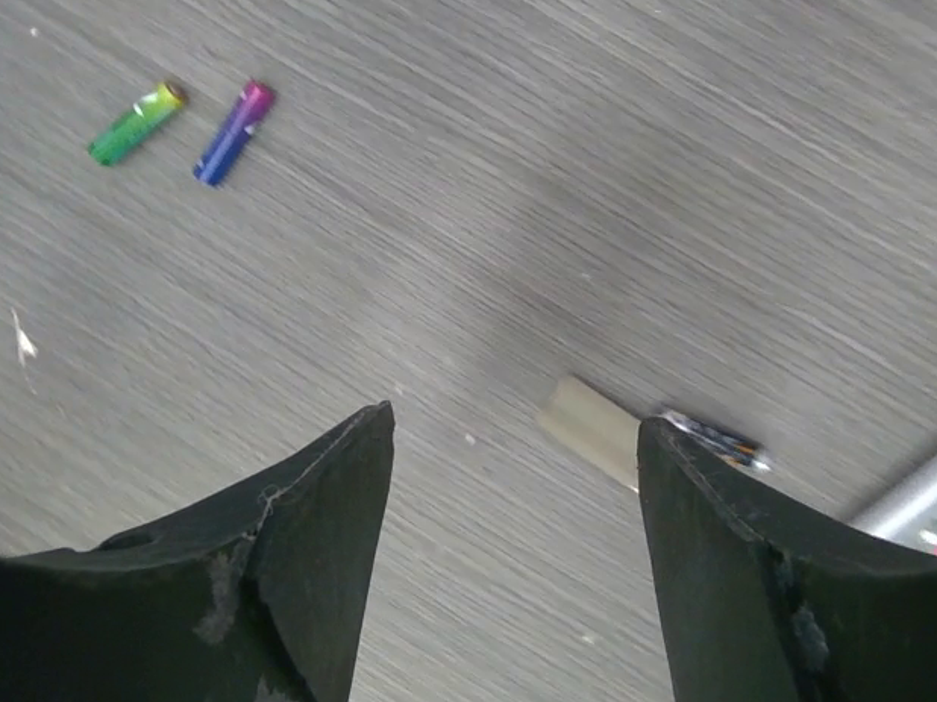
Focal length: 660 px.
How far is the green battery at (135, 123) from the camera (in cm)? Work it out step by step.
True size ≈ 4.4 cm
Endpoints: (96, 158), (178, 87)
Size in pixels = sqrt((178 - 96)^2 + (158 - 87)^2) = 108 px
Depth = focal length * true size / size in pixels = 660 * 4.4 / 108 = 26.9 cm
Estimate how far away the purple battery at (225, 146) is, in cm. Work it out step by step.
True size ≈ 4.3 cm
Endpoints: (204, 182), (264, 85)
Size in pixels = sqrt((264 - 204)^2 + (182 - 85)^2) = 114 px
Depth = focal length * true size / size in pixels = 660 * 4.3 / 114 = 24.9 cm
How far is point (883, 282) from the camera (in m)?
0.235
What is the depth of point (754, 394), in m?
0.246
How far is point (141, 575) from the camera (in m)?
0.053
